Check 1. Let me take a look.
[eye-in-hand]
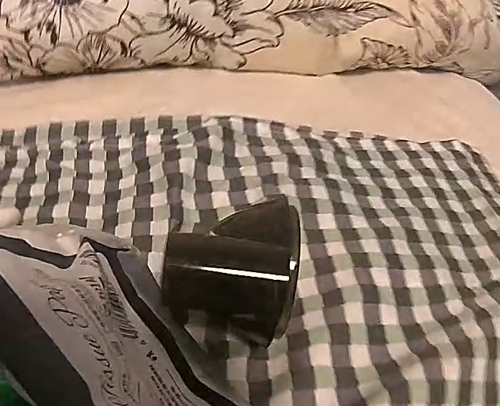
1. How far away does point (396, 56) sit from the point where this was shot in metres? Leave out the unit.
0.451
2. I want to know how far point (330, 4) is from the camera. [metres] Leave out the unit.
0.410
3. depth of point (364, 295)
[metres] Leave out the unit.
0.217
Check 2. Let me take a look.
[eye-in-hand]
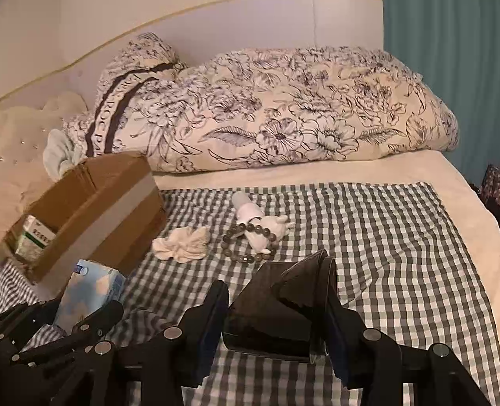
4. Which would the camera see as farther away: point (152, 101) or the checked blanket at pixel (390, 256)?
point (152, 101)
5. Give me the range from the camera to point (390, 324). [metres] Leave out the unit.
0.224
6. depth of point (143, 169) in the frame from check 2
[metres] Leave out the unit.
0.381
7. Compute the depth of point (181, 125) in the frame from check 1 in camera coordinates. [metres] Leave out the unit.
0.307
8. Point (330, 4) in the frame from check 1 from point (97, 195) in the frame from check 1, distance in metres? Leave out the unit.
0.289
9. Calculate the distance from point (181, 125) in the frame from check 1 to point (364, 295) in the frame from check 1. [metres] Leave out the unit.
0.162
